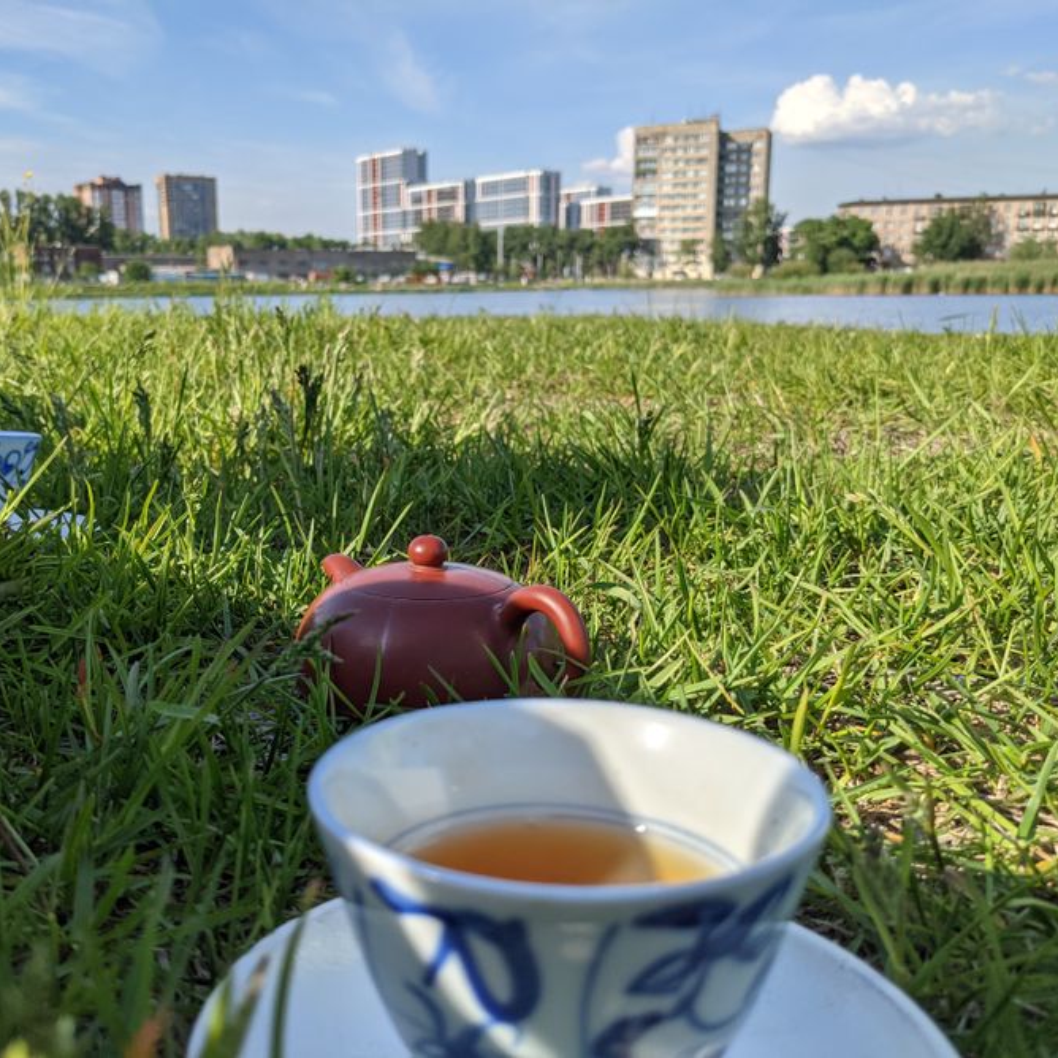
**Question:** Work out how long the teapot lid is.
**Answer:** 6.7 cm.

**Question:** Is the teapot lid or is the white saucer at (8, 523) the farther one from the camera?
**Answer:** The white saucer.

